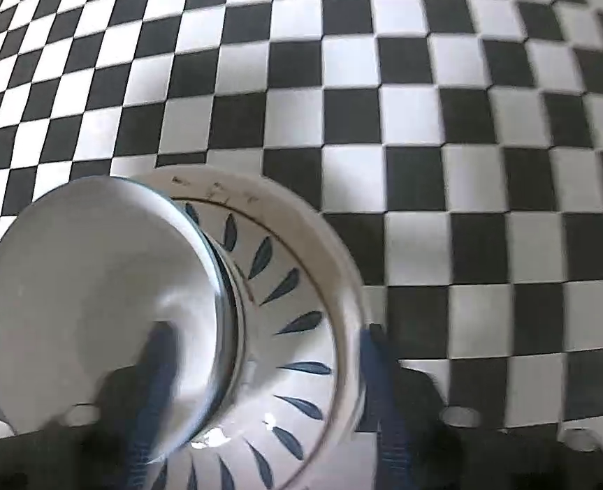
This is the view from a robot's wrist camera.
> How far is the spot at pixel (102,410) from the spot at pixel (546,377) in centimetres?
About 23.3 cm, straight-line.
> How far is the spot at pixel (43,171) from the spot at pixel (279,181) in centimetres?
About 19.2 cm, straight-line.
> How far is the spot at pixel (409,357) from the spot at pixel (382,276) in centimetres?
About 4.9 cm, straight-line.
